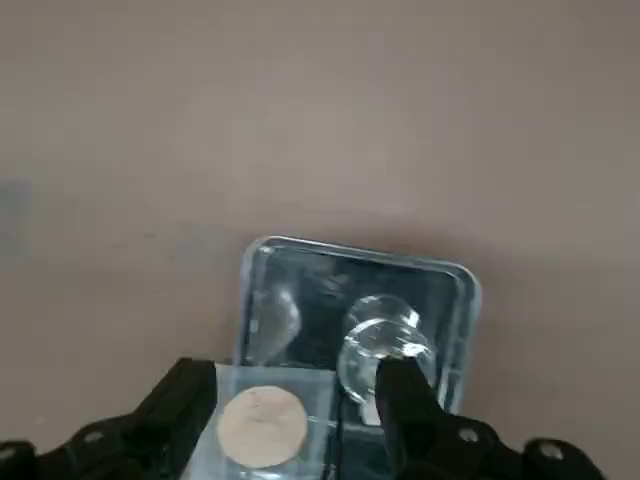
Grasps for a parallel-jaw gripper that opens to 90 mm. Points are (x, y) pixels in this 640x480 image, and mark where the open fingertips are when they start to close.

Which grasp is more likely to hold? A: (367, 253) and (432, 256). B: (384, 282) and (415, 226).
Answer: B

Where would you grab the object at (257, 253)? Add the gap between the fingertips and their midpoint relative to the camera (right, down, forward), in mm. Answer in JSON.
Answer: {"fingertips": [[384, 268], [400, 237]], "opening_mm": 31, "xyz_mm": [61, 8, 341]}

